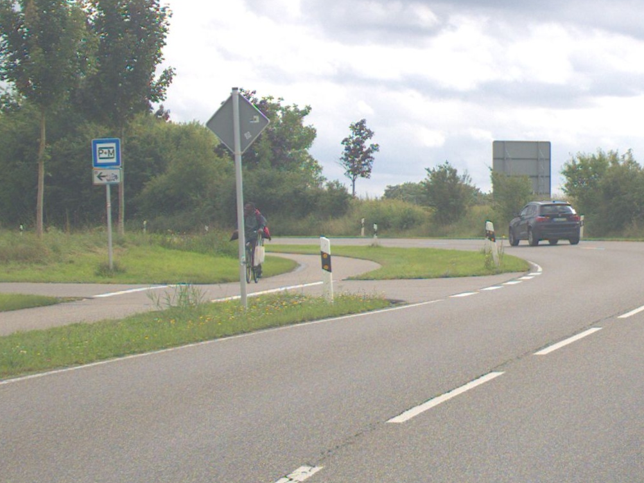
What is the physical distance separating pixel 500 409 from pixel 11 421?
3179mm

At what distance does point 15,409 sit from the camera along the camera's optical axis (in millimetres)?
14799

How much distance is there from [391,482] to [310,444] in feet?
5.61

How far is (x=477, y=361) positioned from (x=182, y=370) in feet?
8.34

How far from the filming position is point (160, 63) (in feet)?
188

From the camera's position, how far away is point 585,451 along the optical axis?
12220 mm

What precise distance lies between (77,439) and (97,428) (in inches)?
26.5

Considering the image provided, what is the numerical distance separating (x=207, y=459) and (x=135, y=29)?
4560cm

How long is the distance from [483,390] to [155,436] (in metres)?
3.64

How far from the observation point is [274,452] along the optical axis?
12.2 metres

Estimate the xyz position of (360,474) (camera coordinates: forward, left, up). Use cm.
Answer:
(1120, -20, -118)

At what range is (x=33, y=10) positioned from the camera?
163 ft

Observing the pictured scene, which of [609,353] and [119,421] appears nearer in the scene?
[119,421]

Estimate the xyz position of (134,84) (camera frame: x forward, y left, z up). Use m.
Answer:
(56.62, 4.81, 4.00)

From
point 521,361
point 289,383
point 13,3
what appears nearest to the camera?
point 289,383

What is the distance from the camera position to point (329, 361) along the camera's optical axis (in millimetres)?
18913

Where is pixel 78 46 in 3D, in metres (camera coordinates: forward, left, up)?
(49.78, 5.50, 4.36)

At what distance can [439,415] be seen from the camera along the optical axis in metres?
14.1

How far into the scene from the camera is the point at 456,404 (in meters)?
14.8

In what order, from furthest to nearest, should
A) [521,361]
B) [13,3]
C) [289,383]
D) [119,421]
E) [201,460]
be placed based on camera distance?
[13,3] > [521,361] > [289,383] > [119,421] > [201,460]

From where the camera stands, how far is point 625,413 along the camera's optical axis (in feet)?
46.6

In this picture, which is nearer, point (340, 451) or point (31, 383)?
point (340, 451)

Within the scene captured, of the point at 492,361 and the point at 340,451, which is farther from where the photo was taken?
the point at 492,361
